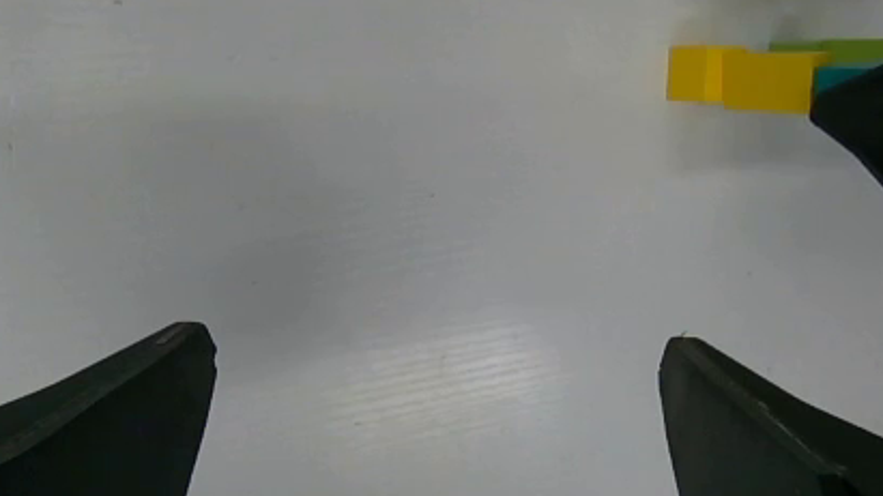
The yellow block at x=735, y=76 is roughly 2.5 centimeters across.
The estimated depth of the yellow block at x=735, y=76 from the camera is 37.5 centimeters.
